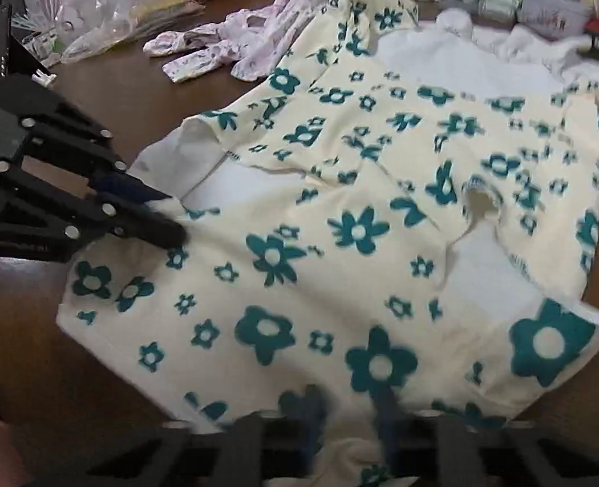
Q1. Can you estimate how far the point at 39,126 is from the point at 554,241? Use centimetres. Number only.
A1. 28.2

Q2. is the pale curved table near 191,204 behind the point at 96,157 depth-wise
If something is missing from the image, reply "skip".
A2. skip

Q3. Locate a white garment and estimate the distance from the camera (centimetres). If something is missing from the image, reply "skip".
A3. 471,62, 36.9 cm

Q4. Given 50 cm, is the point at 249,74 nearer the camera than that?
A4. yes

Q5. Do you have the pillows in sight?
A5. no

